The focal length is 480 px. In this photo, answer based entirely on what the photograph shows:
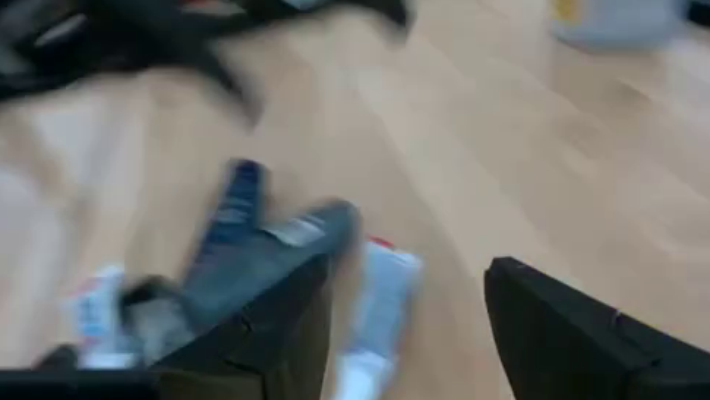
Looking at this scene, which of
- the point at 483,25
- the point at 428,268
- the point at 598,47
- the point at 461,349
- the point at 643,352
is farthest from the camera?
the point at 483,25

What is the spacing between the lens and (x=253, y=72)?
53.8 cm

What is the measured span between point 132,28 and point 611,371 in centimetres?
15.5

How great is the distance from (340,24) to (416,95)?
23.3 centimetres

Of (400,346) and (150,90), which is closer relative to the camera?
(400,346)

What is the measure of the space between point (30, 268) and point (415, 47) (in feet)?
1.310

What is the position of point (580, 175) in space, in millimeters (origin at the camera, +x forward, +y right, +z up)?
(300, 144, 16)

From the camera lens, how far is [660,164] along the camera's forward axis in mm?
293

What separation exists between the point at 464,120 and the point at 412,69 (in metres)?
0.113

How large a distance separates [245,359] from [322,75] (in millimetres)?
459

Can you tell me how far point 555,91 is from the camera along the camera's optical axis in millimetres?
383

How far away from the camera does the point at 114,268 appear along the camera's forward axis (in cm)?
31.7

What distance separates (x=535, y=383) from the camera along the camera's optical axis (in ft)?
0.270

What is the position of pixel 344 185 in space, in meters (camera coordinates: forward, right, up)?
(0.342, -0.007, 0.011)

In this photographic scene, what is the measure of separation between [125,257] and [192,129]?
16.7 centimetres

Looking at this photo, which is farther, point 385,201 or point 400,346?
point 385,201

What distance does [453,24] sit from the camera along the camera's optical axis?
1.748ft

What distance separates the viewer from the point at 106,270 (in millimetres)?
321

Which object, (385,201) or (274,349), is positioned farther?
(385,201)

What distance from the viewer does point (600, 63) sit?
402 millimetres

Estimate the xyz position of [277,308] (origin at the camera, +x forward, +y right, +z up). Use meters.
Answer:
(0.077, -0.012, -0.017)

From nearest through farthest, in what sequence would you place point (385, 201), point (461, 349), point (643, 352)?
point (643, 352), point (461, 349), point (385, 201)

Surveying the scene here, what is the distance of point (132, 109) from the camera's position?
52.3 cm
